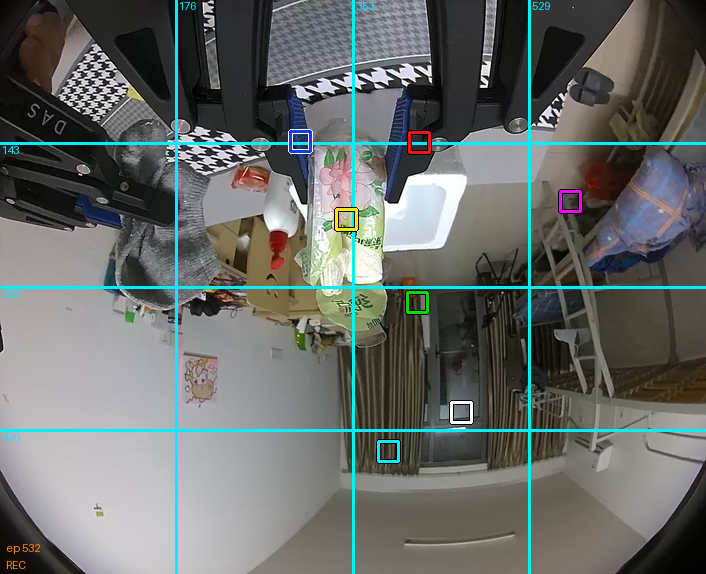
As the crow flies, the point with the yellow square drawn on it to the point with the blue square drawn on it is 4 centimetres.
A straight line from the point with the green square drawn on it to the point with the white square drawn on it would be 172 centimetres long.
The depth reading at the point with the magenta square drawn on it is 156 centimetres.
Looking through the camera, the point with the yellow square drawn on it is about 11 centimetres away.
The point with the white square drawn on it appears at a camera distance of 316 centimetres.
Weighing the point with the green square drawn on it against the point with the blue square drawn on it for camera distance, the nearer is the point with the blue square drawn on it.
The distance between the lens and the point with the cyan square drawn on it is 308 centimetres.
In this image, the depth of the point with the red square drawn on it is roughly 8 centimetres.
